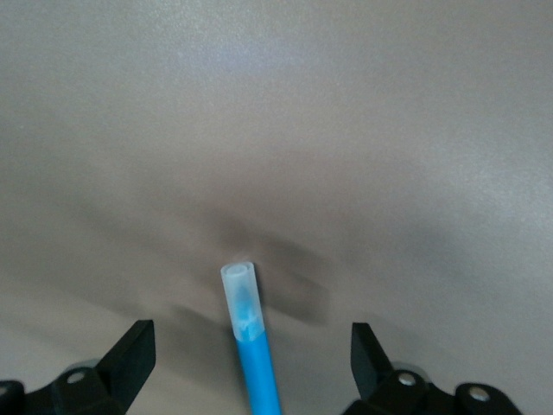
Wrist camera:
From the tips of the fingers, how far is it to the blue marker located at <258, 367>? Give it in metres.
0.021 m
